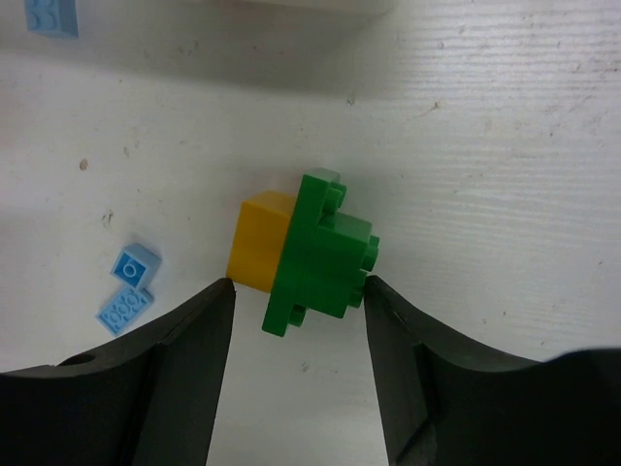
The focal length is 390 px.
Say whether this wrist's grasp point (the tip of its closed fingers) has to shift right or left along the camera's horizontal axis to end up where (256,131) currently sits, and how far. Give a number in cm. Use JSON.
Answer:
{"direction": "left", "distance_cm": 1.8}

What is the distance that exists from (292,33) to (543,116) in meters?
0.10

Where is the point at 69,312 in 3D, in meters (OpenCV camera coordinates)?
(-0.131, 0.041, 0.205)

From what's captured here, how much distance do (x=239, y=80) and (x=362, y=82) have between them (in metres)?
0.05

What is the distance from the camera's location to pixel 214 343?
11.9 centimetres

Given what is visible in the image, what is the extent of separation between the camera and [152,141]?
172 mm

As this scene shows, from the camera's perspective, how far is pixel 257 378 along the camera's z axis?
7.65 inches

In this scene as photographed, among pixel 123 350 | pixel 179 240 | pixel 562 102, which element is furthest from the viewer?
pixel 179 240

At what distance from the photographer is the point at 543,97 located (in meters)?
0.14

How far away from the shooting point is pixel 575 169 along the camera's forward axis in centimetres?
14.5

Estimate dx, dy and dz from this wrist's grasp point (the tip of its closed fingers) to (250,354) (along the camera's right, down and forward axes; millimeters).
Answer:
(-26, 40, 42)

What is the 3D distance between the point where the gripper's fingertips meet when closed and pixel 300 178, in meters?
0.05

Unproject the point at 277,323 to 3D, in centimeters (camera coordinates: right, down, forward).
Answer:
(-1.4, 3.4, 14.7)

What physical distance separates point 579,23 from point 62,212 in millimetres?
234

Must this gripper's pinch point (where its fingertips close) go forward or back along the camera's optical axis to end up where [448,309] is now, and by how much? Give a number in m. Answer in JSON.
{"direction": "forward", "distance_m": 0.019}

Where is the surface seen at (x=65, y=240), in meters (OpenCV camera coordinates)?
(-0.126, 0.002, 0.194)

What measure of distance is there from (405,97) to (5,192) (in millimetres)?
200

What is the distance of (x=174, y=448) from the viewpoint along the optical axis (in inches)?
3.35

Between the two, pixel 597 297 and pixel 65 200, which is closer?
pixel 597 297

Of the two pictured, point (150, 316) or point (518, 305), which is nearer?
point (518, 305)

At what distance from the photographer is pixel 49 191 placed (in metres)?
0.19

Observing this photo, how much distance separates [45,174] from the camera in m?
0.19

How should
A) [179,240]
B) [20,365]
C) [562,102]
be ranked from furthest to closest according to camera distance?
[20,365] → [179,240] → [562,102]

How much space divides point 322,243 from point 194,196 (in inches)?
2.84

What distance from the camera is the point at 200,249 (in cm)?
18.1

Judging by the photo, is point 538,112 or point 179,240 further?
point 179,240

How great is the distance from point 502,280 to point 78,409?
0.16 metres
